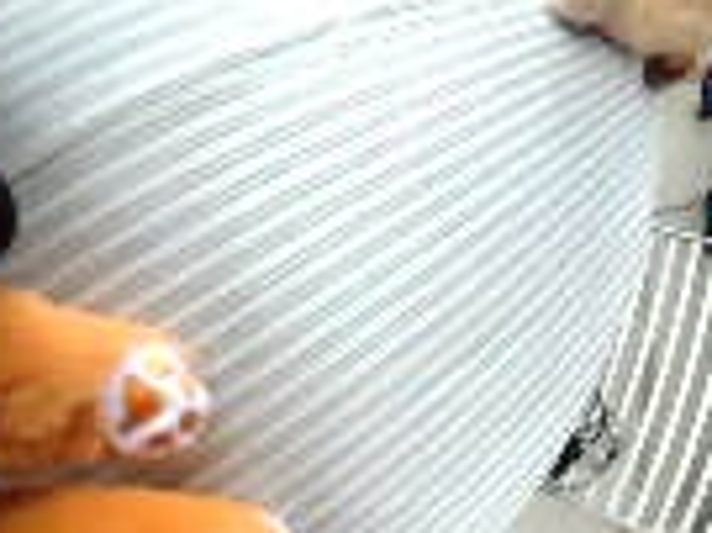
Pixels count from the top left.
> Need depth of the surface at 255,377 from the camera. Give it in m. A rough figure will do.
0.06
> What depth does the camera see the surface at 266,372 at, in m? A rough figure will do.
0.06
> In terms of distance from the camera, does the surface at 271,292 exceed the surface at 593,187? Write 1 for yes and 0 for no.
0
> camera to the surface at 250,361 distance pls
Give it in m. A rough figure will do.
0.06
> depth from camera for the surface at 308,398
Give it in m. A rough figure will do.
0.07
